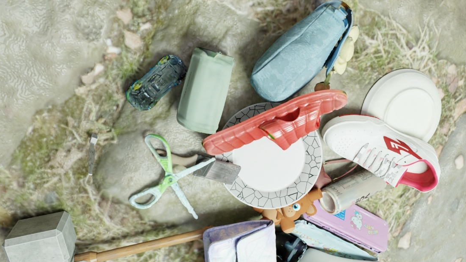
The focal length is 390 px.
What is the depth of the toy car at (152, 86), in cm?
62.5
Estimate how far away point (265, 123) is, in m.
0.61
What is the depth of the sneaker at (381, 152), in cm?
72.1
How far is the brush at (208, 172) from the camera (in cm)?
67.8
